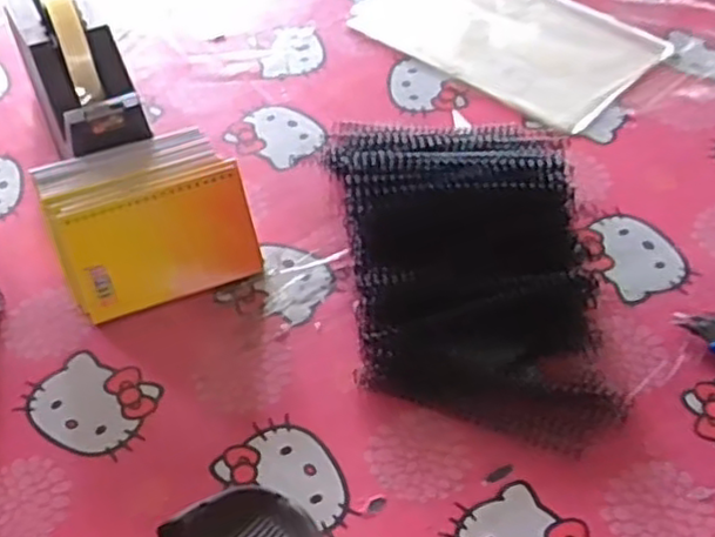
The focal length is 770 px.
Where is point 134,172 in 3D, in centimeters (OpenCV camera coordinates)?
(-16.4, -6.9, 55.4)

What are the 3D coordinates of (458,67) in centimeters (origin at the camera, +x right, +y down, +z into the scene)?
(8.9, -18.4, 76.5)

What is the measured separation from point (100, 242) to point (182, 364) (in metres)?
0.10

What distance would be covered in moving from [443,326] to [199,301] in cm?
17.8

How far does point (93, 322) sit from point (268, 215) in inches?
6.57

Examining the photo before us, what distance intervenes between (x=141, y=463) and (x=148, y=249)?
0.16 meters

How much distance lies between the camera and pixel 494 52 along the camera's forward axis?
77.6 cm

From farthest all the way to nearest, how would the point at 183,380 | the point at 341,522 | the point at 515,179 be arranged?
1. the point at 515,179
2. the point at 183,380
3. the point at 341,522

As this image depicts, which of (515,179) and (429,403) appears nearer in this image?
(429,403)

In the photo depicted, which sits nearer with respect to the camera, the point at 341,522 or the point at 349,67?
the point at 341,522

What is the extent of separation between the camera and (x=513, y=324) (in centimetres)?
55.1

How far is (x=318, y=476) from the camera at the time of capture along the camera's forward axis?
18.75 inches

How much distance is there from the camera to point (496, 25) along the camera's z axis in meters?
0.80

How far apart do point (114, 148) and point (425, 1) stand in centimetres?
37.9

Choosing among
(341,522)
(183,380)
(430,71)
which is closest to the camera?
(341,522)

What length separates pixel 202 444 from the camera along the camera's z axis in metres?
0.48

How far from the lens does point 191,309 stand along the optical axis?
0.56 metres

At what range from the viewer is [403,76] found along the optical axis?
74.7cm

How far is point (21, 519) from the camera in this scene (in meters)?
0.44

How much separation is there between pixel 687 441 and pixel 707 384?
49 mm

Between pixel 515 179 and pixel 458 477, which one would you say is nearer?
pixel 458 477

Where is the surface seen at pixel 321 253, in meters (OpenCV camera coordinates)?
(-0.031, -0.010, 0.600)

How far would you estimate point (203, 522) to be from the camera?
42.5 centimetres
